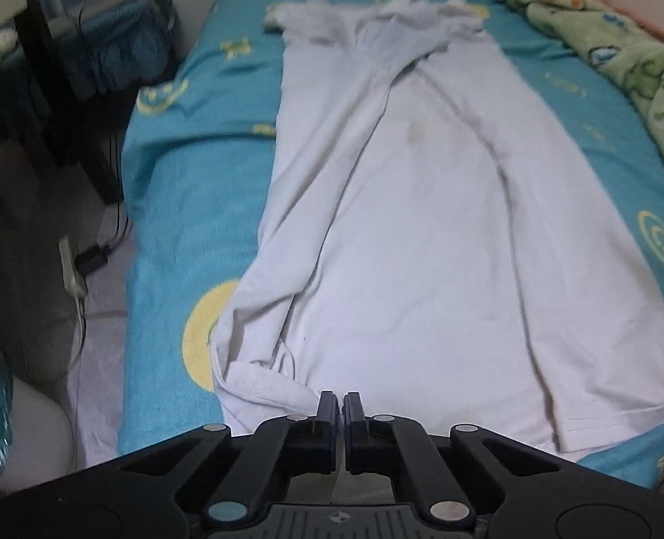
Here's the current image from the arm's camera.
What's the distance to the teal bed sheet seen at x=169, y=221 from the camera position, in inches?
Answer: 11.6 in.
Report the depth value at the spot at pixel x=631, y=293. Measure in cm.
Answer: 22.9 cm.
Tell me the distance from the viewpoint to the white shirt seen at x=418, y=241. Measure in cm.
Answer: 24.8 cm.
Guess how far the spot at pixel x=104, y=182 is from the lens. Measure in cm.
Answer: 78.5 cm.
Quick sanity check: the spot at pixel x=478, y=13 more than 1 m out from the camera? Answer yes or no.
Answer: No.
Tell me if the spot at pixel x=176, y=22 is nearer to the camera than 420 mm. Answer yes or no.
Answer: No.
